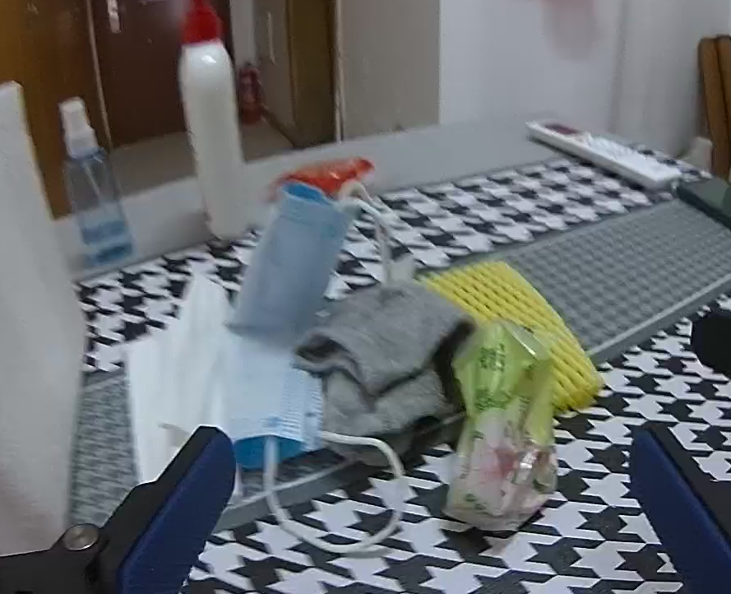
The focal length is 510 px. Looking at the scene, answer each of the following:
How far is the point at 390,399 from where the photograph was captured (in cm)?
19.7

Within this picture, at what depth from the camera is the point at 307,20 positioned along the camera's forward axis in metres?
2.46

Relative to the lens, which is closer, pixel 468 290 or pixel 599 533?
pixel 599 533

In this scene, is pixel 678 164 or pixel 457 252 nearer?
pixel 457 252

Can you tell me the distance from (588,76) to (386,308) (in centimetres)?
168.0

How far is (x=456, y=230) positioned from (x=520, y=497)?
0.23 metres

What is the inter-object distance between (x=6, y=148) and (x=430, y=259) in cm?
26.3

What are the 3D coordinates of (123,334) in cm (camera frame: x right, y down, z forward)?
(-15.1, 2.3, 28.8)

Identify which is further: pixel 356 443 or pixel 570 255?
pixel 570 255

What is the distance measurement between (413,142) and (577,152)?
0.18m

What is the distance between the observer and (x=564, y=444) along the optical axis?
199mm

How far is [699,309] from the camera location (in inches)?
10.38

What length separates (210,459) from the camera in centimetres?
10.2

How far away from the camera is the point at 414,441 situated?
0.691 ft

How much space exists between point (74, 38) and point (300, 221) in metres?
3.01

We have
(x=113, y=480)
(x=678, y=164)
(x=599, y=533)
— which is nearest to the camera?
(x=599, y=533)

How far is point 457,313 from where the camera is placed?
0.684 ft

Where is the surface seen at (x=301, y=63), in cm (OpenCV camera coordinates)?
(-38.6, -128.6, 259.7)

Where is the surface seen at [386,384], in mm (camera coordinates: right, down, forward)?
(8, 35, 202)

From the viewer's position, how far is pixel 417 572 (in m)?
0.16

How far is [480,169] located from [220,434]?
1.349 ft

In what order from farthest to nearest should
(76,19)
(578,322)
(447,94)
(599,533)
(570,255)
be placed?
1. (76,19)
2. (447,94)
3. (570,255)
4. (578,322)
5. (599,533)

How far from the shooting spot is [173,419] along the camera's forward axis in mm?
189
